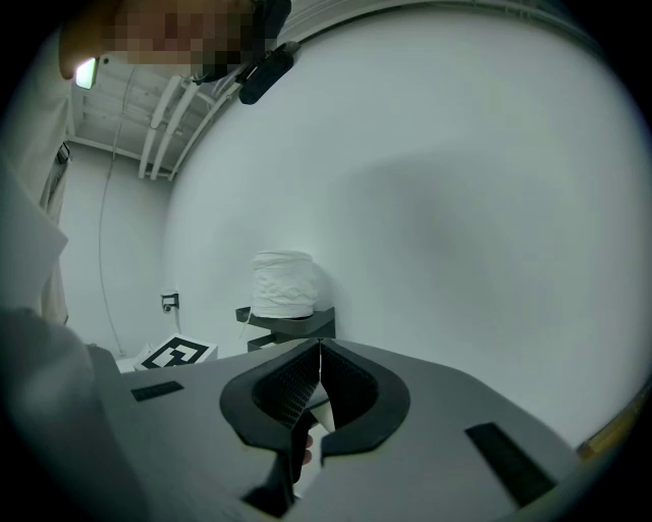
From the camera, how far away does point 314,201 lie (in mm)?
296

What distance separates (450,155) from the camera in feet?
0.58

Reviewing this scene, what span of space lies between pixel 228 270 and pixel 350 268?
14.85 inches

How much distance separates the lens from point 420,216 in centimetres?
20.2

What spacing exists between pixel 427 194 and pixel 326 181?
0.18 m

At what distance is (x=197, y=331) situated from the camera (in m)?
0.56

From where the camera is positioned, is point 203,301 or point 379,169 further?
point 203,301

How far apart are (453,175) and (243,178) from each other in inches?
21.51

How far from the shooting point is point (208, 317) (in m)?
0.49

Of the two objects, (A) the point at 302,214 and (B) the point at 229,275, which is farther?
(B) the point at 229,275

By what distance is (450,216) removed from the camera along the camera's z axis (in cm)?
18.0

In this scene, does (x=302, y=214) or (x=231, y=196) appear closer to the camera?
(x=302, y=214)

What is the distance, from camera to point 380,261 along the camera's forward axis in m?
0.23

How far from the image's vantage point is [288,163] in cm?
34.1

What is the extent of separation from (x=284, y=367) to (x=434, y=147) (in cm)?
33.8

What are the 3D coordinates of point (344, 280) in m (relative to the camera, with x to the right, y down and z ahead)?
(0.033, 0.033, 0.255)

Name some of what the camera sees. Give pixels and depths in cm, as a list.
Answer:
- roll (283, 284): 21.2 cm

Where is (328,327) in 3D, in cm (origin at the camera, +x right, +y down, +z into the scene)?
(0.6, 11.6, 25.4)
